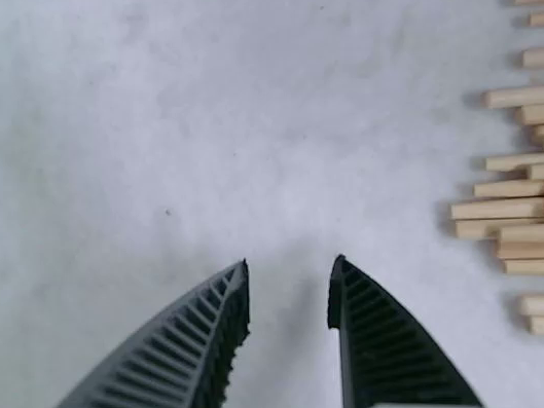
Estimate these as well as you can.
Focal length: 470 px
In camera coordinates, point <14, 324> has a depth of 5.5 inches.
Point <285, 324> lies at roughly 5.1 inches from the camera.
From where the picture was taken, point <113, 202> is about 5.4 inches away.
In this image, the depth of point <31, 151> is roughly 5.6 inches.
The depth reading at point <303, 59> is 5.3 inches.
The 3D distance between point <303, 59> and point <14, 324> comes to 4.5 inches.
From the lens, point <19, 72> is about 5.7 inches away.
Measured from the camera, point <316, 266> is 5.1 inches away.
